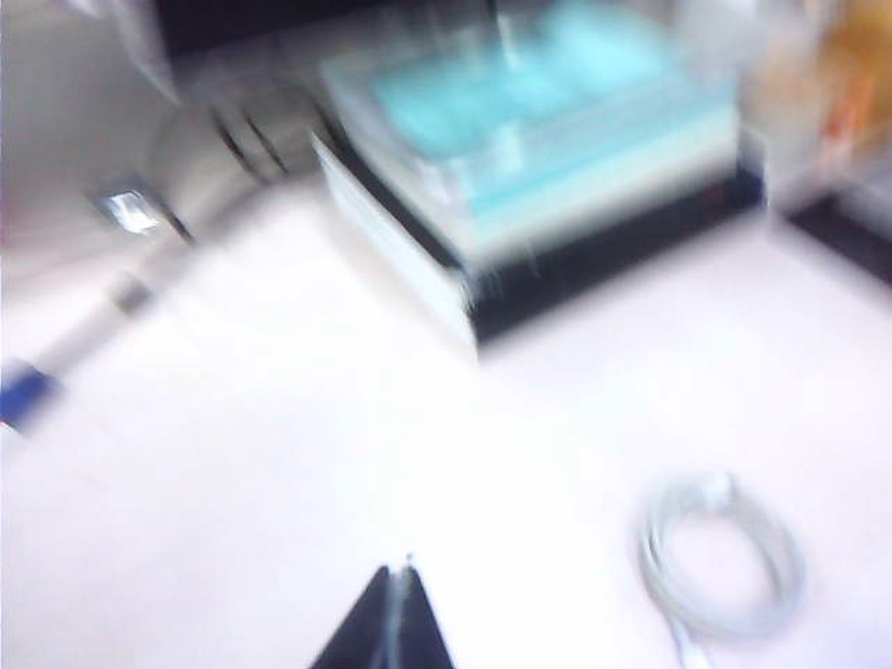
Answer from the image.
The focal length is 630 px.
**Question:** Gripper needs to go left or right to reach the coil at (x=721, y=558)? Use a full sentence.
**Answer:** To line up with the coil at (x=721, y=558), the gripper must shift right.

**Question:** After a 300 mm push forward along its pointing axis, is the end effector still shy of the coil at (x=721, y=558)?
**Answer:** no

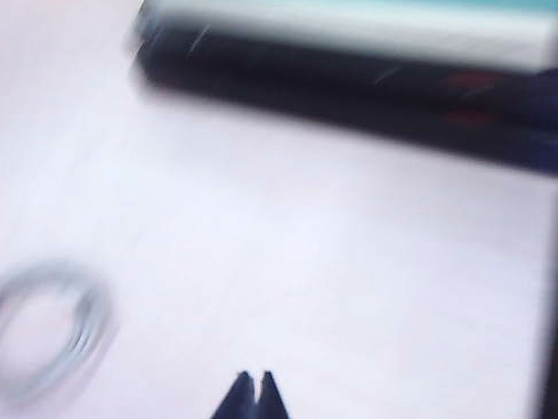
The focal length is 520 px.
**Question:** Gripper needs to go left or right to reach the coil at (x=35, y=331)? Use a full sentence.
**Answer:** To line up with the coil at (x=35, y=331), the gripper must shift left.

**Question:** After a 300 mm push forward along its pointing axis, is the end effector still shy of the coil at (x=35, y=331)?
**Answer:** no

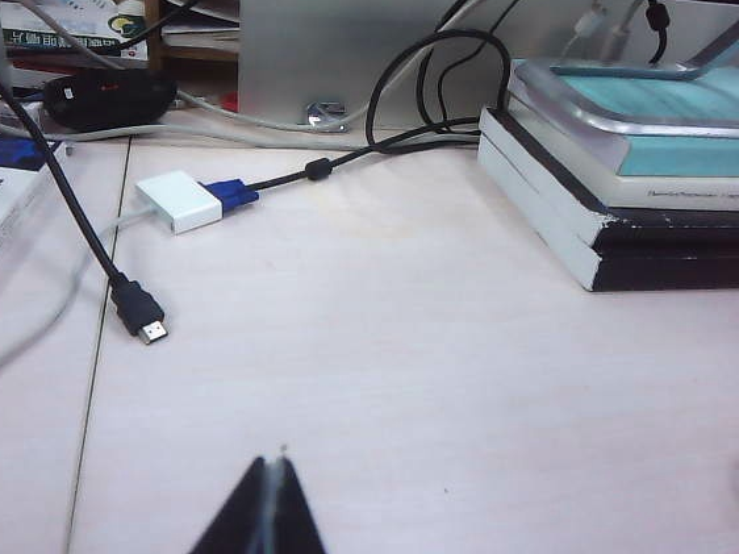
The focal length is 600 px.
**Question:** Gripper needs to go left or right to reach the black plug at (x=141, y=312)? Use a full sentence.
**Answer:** To line up with the black plug at (x=141, y=312), the gripper must shift left.

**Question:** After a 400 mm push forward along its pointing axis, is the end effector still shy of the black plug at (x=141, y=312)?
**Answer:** no

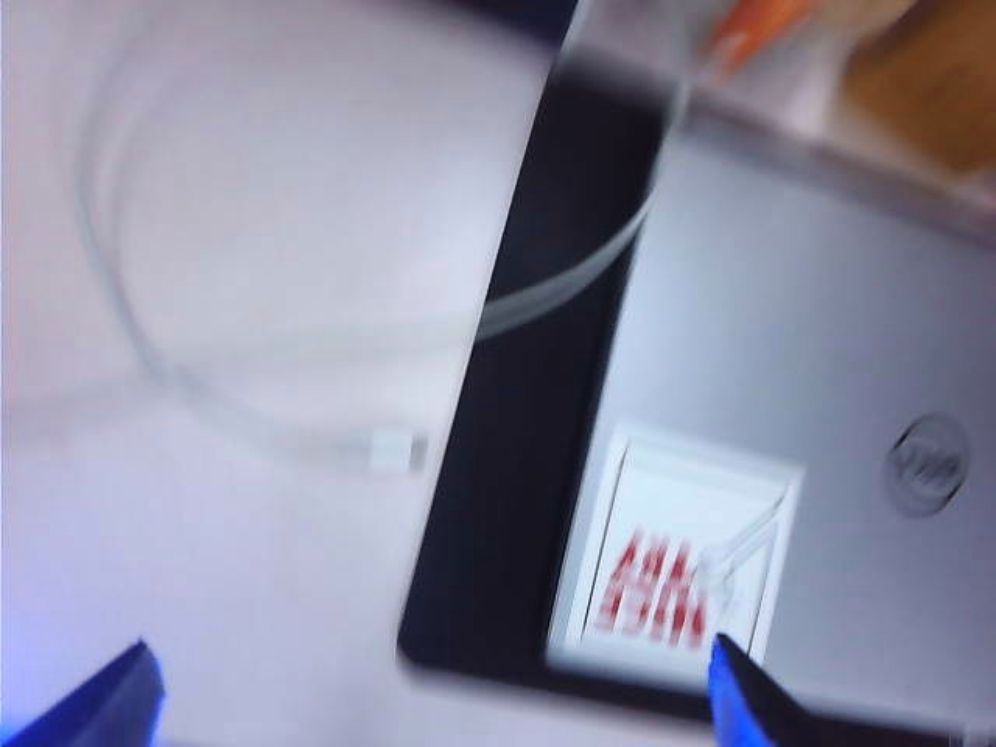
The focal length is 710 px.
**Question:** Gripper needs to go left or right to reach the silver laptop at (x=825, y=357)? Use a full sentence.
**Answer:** To line up with the silver laptop at (x=825, y=357), the gripper must shift right.

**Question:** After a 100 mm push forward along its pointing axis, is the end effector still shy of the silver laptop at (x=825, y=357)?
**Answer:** yes

